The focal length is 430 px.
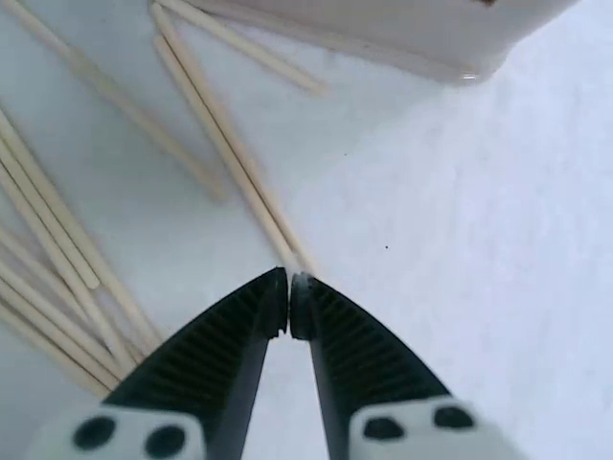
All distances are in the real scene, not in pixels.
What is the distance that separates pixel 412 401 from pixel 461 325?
4.52 inches

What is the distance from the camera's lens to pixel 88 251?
7.45 inches

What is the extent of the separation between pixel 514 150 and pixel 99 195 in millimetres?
177

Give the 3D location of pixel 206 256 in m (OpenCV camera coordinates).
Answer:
(-0.041, 0.014, 0.189)

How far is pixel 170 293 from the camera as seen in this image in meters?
0.190

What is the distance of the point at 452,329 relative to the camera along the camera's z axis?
18.6 cm

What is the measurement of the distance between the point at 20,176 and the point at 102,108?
1.82 inches

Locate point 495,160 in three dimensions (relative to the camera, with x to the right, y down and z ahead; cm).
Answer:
(8.1, -2.7, 18.2)

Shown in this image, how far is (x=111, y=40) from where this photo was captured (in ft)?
0.615

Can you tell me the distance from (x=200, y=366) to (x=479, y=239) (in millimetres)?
135

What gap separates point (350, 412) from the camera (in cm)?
8.1

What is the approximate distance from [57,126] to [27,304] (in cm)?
7.8

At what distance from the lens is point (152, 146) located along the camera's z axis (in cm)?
18.8

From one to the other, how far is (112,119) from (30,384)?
123mm

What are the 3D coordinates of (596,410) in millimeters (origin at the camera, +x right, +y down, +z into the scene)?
(127, 80, 186)

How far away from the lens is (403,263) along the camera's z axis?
0.186 meters

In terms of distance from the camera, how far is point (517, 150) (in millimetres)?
182

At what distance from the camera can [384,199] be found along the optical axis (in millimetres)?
185
